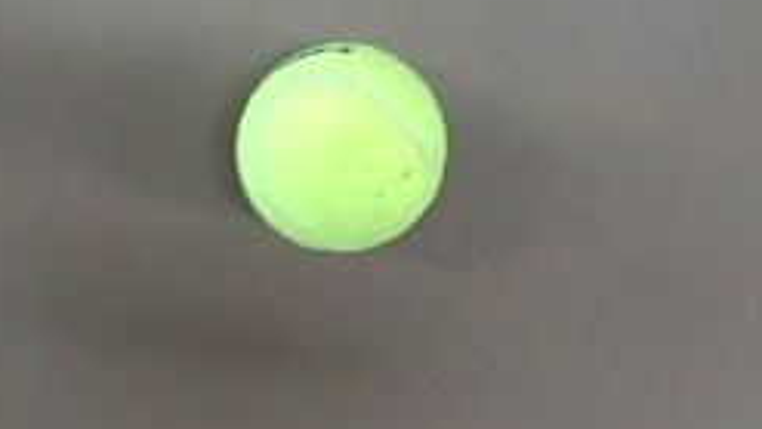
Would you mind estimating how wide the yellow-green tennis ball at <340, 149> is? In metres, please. 0.064 m
